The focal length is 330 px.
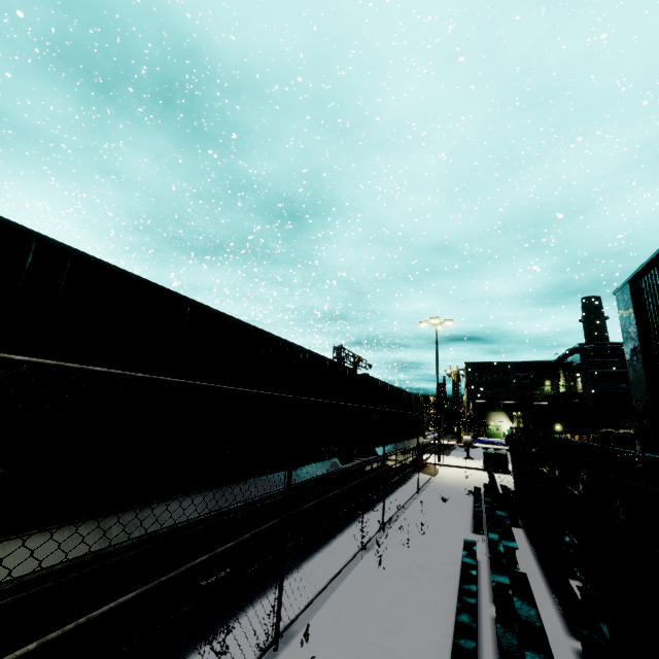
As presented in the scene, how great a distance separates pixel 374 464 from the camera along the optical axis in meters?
10.9

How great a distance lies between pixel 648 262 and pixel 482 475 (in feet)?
49.9

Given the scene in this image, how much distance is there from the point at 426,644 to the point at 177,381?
4.80 meters

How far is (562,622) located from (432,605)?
1929 mm

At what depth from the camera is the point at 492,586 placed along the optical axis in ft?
19.7

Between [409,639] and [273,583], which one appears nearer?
[409,639]

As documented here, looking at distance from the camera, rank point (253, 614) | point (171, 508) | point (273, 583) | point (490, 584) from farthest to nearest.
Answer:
point (490, 584)
point (273, 583)
point (253, 614)
point (171, 508)

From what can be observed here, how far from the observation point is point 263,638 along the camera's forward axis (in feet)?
13.6

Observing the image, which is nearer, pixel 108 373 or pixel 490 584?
pixel 108 373

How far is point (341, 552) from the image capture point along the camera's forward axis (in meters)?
6.90

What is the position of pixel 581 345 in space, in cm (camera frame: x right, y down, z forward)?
(3710, 235, 4856)

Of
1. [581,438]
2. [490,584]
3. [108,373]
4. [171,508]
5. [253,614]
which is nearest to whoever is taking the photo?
[108,373]

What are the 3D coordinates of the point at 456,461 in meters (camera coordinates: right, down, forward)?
(8.90, 9.26, 23.06)

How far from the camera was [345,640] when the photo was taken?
14.3 ft

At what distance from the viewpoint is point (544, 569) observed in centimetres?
688

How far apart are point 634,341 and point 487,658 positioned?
7934 millimetres

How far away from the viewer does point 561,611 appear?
5.38 meters

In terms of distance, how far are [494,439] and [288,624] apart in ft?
223

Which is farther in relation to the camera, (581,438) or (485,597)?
(581,438)

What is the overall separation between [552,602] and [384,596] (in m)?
2.89

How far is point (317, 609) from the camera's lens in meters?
5.02

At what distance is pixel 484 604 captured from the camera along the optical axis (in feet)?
17.7

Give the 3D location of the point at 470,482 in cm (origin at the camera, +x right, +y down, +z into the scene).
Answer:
(698, 759, 1636)
